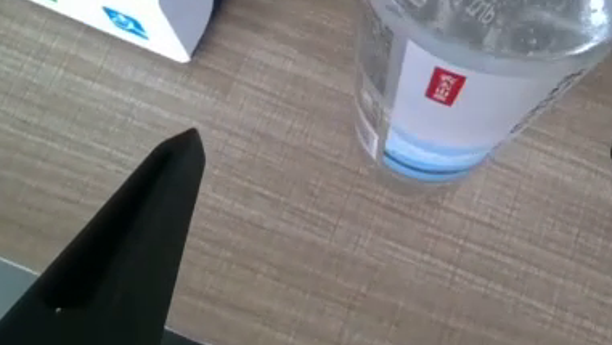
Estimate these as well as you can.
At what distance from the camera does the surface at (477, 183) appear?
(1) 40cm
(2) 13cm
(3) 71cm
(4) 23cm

(4) 23cm

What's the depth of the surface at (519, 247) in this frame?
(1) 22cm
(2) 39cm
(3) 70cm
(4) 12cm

(1) 22cm

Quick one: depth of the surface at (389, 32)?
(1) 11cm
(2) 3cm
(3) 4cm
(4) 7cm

(1) 11cm

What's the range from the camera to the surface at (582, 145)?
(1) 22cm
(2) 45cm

(1) 22cm

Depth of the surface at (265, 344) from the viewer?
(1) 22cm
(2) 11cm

(1) 22cm

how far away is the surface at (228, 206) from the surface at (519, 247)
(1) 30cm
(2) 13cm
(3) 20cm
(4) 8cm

(2) 13cm

